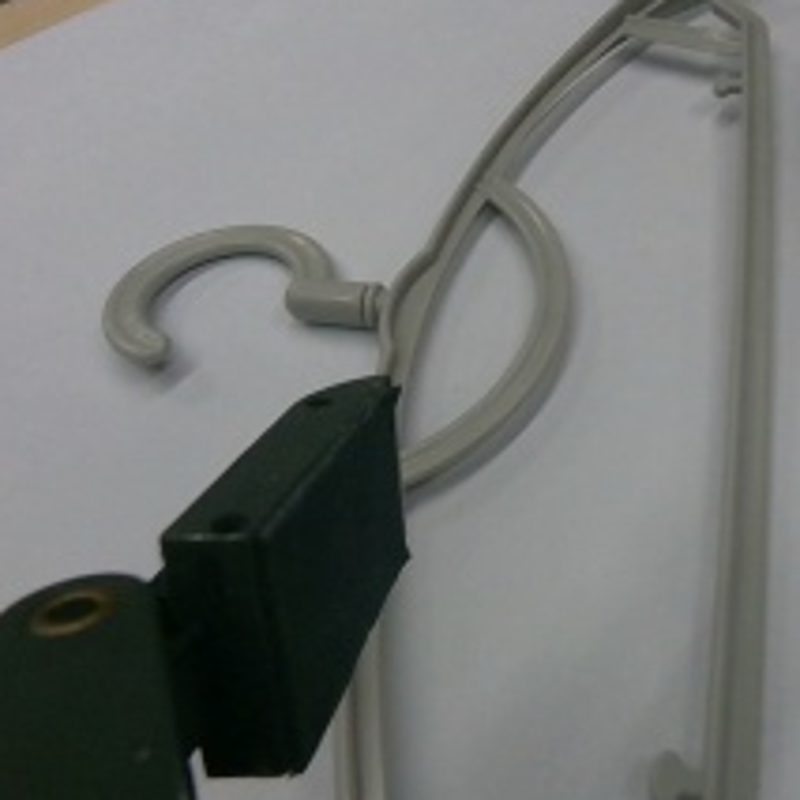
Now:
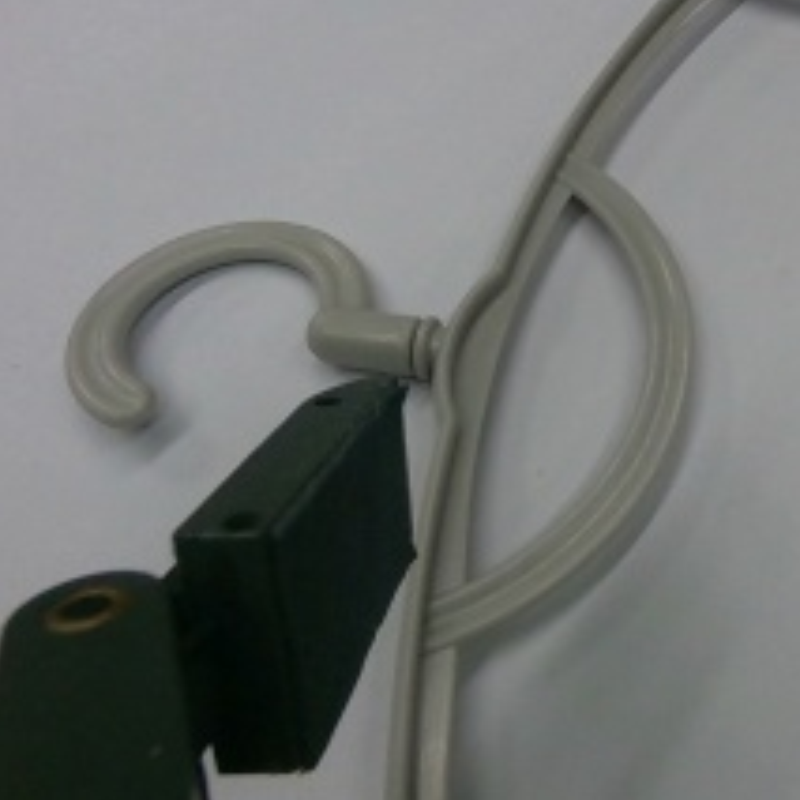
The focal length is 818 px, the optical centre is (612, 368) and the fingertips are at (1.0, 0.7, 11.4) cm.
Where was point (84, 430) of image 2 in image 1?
[114, 366]
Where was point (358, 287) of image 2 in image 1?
[322, 265]
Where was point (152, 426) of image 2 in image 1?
[167, 367]
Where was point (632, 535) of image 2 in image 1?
[520, 425]
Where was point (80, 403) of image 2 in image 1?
[112, 345]
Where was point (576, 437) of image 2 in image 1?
[482, 364]
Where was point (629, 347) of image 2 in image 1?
[525, 303]
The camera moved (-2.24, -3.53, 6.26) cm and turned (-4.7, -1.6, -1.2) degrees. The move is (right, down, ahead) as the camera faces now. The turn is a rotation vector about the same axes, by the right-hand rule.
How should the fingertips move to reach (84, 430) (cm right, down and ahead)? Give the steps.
Same point in image 1: (114, 366)
Lens distortion: small
With the camera's turn undone = (114, 366) rotated by (4.7, 1.6, 1.2) degrees = (144, 289)
Disparity in y = 289 − 430 = -141 px
Pixels from centre = 289 − 368 = -79 px
Depth = (focal length × move down − pixels from centre × move ahead) / disparity = (818 × (-3.53) − (-79) × 6.26) / (-141) = (-2887.54 − (-494.54)) / (-141) = -2393 / (-141) = 17.0 cm
Right of the camera = (x − centre x) × depth / focal length = (84 − 612) × 17.0 / 818 = -11.0 cm
Down from the camera = (y − centre y) × depth / focal length = (430 − 368) × 17.0 / 818 = 1.3 cm
Offset = (right, down, depth) − fingertips = (-11.0, 1.3, 17.0) − (1.0, 0.7, 11.4) = (-12.0, 0.6, 5.6) cm
Would closing now pinch that exact spot? no
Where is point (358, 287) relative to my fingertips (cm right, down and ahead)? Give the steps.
Same point in image 1: (322, 265)
Lens distortion: small
With the camera's turn undone = (322, 265) rotated by (4.7, 1.6, 1.2) degrees = (347, 191)
Disparity in y = 191 − 287 = -96 px
Pixels from centre = 191 − 368 = -177 px
Depth = (focal length × move down − pixels from centre × move ahead) / disparity = (818 × (-3.53) − (-177) × 6.26) / (-96) = (-2887.54 − (-1108.02)) / (-96) = -1779.52 / (-96) = 18.5 cm
Right of the camera = (x − centre x) × depth / focal length = (358 − 612) × 18.5 / 818 = -5.7 cm
Down from the camera = (y − centre y) × depth / focal length = (287 − 368) × 18.5 / 818 = -1.8 cm
Offset = (right, down, depth) − fingertips = (-5.7, -1.8, 18.5) − (1.0, 0.7, 11.4) = (-6.7, -2.5, 7.1) cm
Would closing now pinch that exact spot? no
